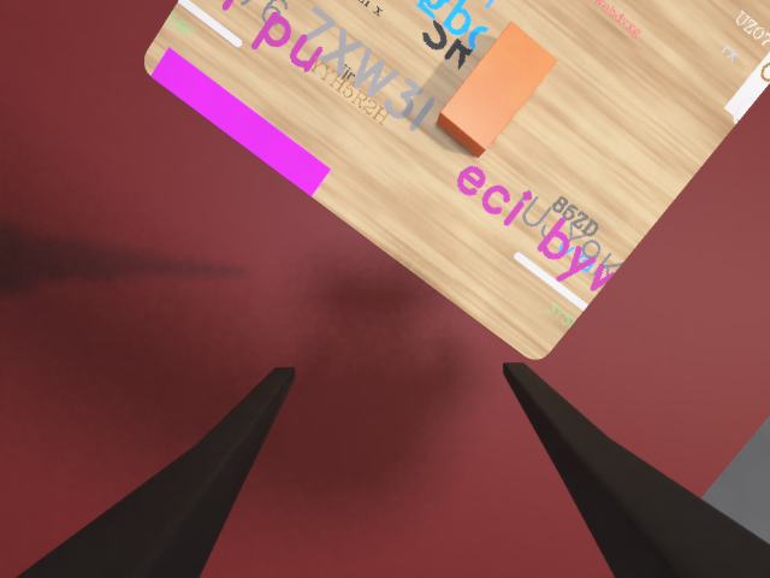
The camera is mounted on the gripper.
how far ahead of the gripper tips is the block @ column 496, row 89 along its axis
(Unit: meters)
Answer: 0.114 meters.
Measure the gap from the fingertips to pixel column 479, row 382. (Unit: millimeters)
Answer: 145 millimeters.
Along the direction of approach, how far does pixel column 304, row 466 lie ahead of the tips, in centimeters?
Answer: 11.8 centimeters.
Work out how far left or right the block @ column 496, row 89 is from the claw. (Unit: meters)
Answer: Right 0.052 meters.
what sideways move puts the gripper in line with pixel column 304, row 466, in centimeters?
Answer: Left 5.8 centimeters.
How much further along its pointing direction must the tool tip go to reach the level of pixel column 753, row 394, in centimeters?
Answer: 12.2 centimeters.
